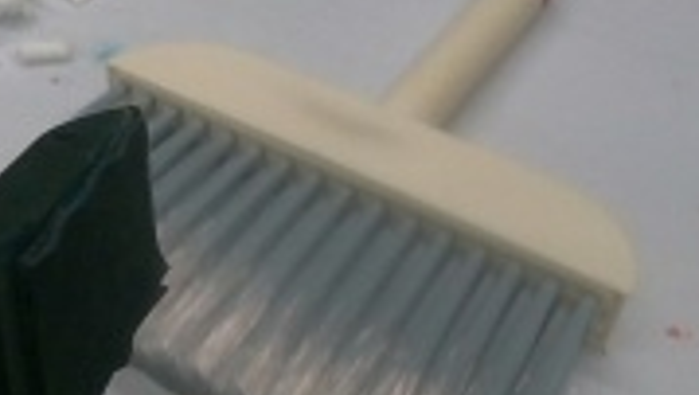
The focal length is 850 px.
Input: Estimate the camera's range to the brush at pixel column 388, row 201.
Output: 23.7 centimetres
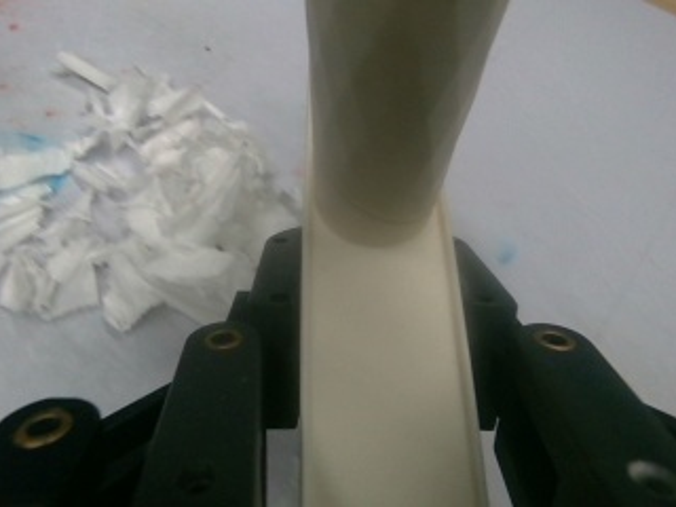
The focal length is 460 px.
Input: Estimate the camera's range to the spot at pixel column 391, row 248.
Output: 8.8 centimetres
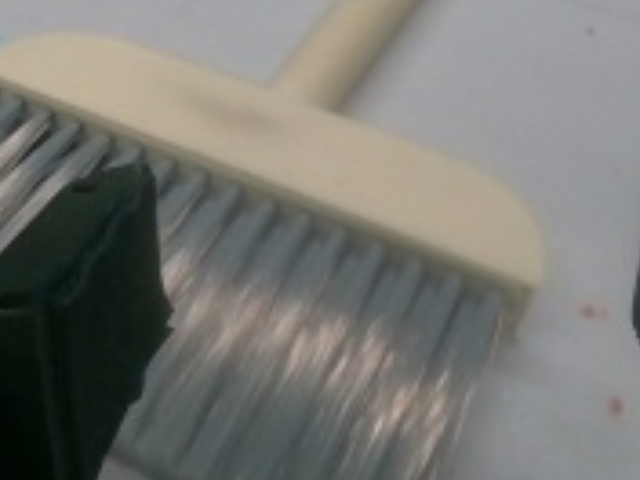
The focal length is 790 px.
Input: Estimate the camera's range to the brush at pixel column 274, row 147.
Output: 20.1 centimetres
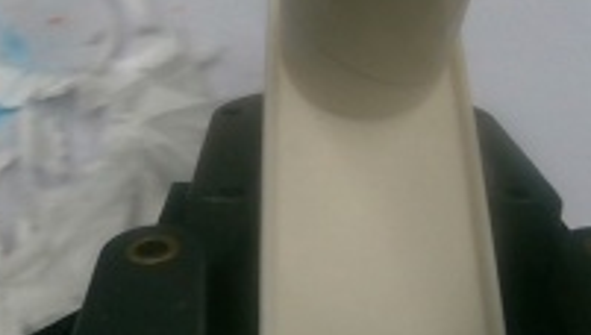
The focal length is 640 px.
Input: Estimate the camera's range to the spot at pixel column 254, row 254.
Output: 8.0 centimetres
